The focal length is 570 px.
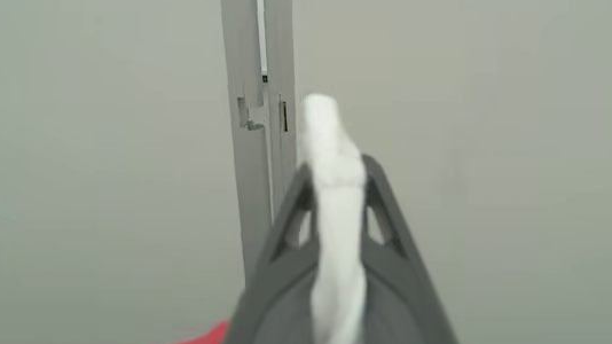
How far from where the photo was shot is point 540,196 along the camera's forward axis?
1.932ft

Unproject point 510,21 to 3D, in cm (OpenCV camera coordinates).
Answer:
(19.9, -14.6, 53.4)

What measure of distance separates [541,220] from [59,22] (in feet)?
1.909

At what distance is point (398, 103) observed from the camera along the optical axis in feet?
1.932

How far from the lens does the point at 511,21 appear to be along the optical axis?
53.4 centimetres

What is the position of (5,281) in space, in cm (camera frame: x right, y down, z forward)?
(-42.8, 15.5, 82.2)

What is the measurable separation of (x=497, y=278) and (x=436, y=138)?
6.91 inches

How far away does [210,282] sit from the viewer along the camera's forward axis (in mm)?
739

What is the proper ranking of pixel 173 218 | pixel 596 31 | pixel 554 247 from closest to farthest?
pixel 596 31
pixel 554 247
pixel 173 218

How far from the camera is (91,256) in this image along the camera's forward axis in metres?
0.767

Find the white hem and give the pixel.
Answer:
(336, 223)

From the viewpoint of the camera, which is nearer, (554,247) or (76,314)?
(554,247)

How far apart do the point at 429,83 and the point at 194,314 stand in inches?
17.10

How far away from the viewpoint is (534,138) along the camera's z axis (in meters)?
0.569

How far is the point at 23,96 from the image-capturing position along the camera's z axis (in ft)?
2.282

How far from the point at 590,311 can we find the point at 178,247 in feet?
1.602

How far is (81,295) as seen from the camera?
79.7 centimetres

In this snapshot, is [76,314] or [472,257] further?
[76,314]
